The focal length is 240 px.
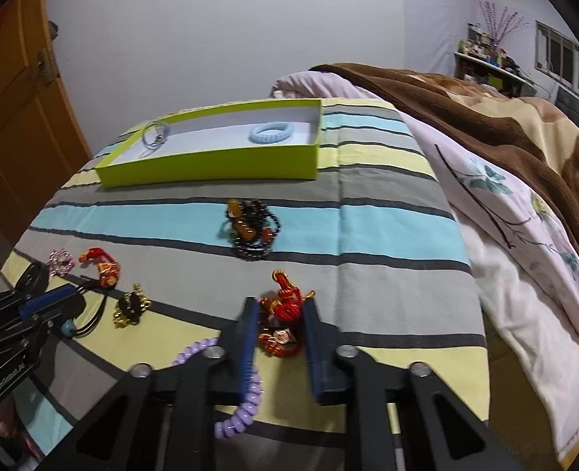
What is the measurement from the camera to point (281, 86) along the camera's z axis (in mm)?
644

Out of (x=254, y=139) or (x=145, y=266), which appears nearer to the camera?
(x=145, y=266)

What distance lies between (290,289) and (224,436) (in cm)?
8.3

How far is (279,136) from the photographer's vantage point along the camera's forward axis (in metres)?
0.265

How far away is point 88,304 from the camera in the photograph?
0.135 metres

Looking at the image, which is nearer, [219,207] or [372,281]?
[372,281]

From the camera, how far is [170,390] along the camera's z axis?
0.190 feet

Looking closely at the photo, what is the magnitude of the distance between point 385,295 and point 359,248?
3.6cm

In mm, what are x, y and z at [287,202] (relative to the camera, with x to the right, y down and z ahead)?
(-1, -26, 190)

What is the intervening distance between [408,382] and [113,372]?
154mm

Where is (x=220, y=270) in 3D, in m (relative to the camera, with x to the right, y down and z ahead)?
(-0.045, 0.022, 0.151)

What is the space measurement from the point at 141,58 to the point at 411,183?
1349 mm

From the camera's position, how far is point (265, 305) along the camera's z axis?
0.121 m

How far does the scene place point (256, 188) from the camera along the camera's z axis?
207 millimetres

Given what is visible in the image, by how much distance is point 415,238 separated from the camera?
15.2 cm

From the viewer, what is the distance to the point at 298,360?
0.357 ft

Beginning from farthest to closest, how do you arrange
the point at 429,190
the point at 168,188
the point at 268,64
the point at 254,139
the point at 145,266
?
the point at 268,64 → the point at 254,139 → the point at 168,188 → the point at 429,190 → the point at 145,266
